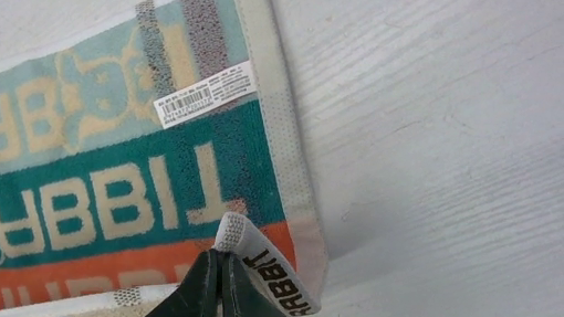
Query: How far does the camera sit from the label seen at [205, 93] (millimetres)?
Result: I'd say 220 millimetres.
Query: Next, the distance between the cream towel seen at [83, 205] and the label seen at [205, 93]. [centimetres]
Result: My estimate is 10.1 centimetres.
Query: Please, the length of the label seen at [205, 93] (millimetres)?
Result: My estimate is 55 millimetres.
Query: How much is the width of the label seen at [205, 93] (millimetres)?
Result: roughly 16 millimetres
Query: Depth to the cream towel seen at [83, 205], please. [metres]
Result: Depth: 0.260 metres.
